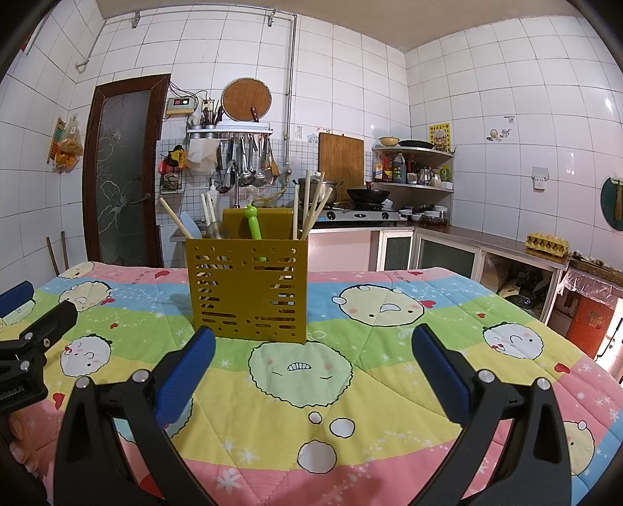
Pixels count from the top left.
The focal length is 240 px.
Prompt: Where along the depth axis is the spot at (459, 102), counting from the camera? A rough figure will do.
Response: roughly 1.5 metres

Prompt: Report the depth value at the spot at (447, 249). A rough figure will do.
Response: roughly 1.4 metres

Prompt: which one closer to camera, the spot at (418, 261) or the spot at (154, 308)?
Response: the spot at (154, 308)

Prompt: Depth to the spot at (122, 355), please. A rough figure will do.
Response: roughly 0.2 metres

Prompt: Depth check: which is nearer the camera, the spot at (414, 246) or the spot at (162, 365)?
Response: the spot at (162, 365)

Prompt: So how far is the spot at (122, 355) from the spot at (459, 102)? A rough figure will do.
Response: roughly 2.5 metres

